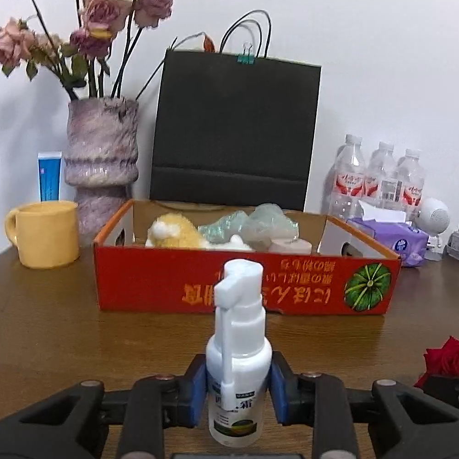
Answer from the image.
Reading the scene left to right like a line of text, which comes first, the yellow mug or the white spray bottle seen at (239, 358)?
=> the yellow mug
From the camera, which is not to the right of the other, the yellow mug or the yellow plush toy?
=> the yellow mug
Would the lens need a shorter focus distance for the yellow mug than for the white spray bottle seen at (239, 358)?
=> no
